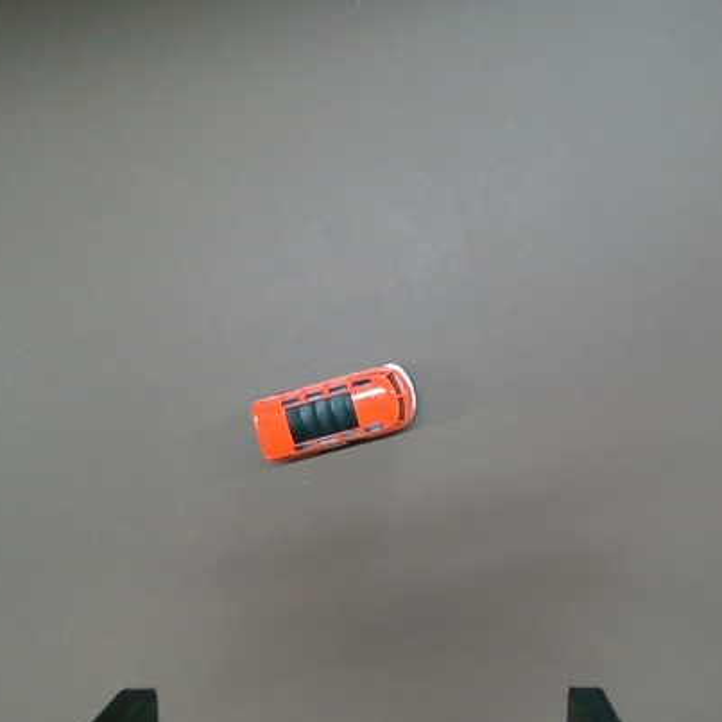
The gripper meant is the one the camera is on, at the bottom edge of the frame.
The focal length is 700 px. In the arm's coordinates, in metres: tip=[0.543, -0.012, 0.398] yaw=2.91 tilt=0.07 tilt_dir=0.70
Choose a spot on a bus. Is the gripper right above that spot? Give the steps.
Bus: at (335, 412)
Spot straight below the gripper: (416, 443)
Error right in the picture ≈ -0.057 m
Error up in the picture ≈ 0.031 m
Picture right, in the arm's axes = (cos(yaw), sin(yaw)) = (cos(2.91), sin(2.91)) = (-0.973, 0.230)
Picture up, in the arm's axes = (-sin(yaw), cos(yaw)) = (-0.230, -0.973)
Move = error right × picture right + error up × picture up = -0.057 × (-0.973, 0.230) + 0.031 × (-0.230, -0.973) = (0.048, -0.043) m
Target = tip + move = (0.543, -0.012) + (0.048, -0.043) = (0.591, -0.055) m
Length of the move = √(0.048² + (-0.043)²) = 0.064 m
Lined up (within 0.02 m)? 0.064 ≥ 0.02, so no
